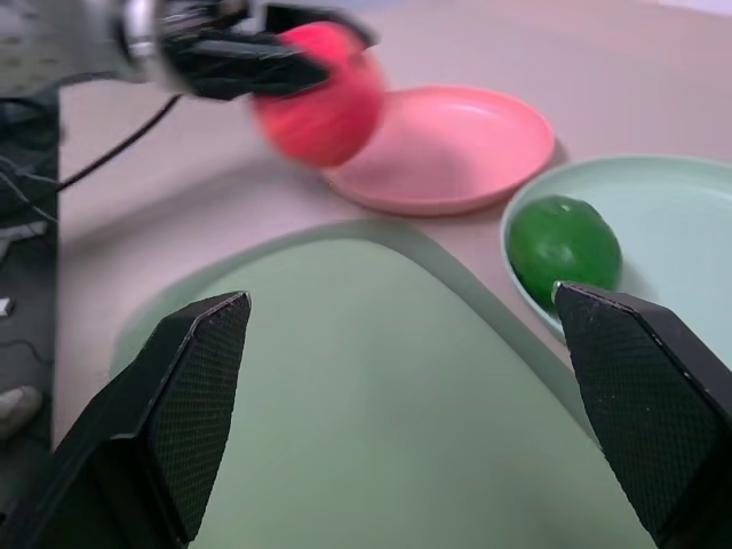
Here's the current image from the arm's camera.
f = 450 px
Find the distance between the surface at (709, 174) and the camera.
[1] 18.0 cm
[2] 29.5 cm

2

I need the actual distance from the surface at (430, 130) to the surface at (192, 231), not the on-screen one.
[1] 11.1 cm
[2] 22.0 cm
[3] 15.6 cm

2

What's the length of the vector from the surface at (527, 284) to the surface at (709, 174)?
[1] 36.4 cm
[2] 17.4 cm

2

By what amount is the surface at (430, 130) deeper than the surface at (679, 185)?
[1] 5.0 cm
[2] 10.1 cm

2

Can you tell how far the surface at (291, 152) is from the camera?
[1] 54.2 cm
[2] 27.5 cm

2

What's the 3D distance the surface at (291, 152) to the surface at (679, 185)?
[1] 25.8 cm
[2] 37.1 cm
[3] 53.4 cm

1

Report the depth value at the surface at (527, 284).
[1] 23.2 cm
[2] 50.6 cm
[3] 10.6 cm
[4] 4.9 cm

1

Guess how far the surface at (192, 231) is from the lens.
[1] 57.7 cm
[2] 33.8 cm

2

